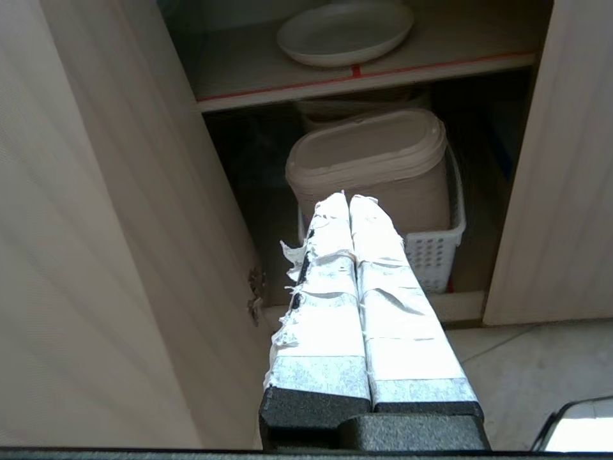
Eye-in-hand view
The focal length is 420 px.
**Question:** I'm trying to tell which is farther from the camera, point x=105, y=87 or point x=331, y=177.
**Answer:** point x=331, y=177

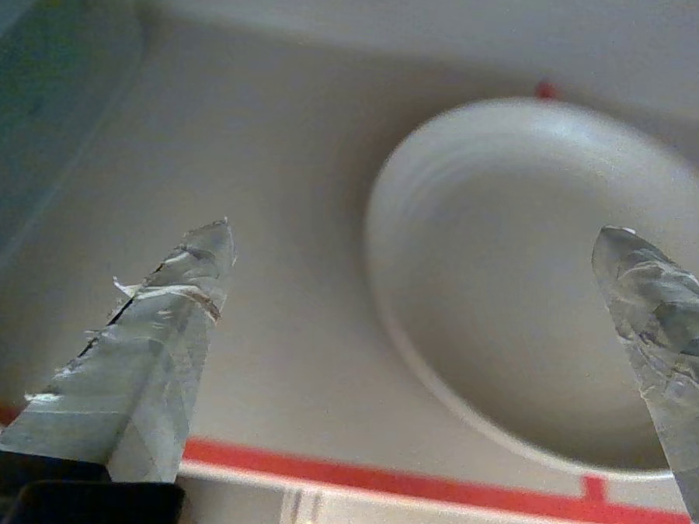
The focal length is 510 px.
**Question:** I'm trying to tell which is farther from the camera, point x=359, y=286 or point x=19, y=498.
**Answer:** point x=359, y=286

